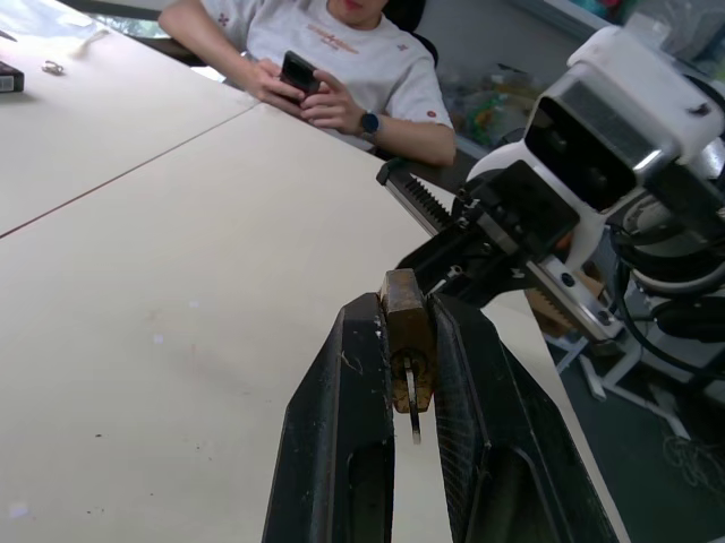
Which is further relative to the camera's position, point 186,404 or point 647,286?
point 647,286

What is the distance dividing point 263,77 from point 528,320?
1.904 ft

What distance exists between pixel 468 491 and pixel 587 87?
129 millimetres

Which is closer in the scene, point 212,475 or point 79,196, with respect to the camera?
point 212,475

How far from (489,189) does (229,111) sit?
499mm

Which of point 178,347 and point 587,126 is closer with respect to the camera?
point 587,126

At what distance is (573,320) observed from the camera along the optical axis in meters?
0.16

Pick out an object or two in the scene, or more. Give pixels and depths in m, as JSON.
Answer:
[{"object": "brass padlock", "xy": [408, 354], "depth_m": 0.090}]

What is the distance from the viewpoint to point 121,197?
31.9 cm

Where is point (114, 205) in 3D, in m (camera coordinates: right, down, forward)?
(-0.172, -0.047, 0.308)

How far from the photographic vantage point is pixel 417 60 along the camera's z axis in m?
0.94

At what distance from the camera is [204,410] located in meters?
0.21

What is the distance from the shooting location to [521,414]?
0.207ft

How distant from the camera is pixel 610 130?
13.7 cm

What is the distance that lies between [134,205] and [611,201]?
0.30 metres

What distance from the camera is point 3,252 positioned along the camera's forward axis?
0.766 feet

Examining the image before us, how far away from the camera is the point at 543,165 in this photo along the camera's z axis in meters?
0.17

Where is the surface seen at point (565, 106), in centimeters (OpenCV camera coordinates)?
(6.5, -5.3, 14.1)
